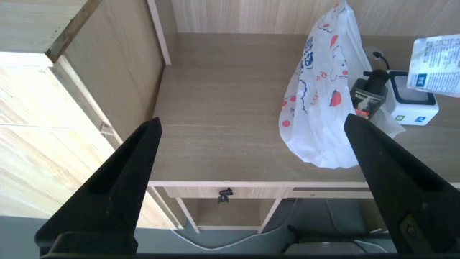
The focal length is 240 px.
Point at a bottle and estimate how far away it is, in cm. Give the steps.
Position in the image: (368, 93)
Edge pixels: (356, 81), (383, 102)
Size in pixels = √((383 − 356)² + (102 − 81)²) = 34 px
Actual size ≈ 6.4 cm
Depth = focal length × actual size ÷ size in pixels = 240 × 6.4 ÷ 34 = 45.2 cm
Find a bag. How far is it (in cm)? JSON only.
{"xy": [317, 108], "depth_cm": 44.2}
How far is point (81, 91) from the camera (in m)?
0.339
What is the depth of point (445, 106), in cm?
58.1
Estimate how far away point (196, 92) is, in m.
0.586
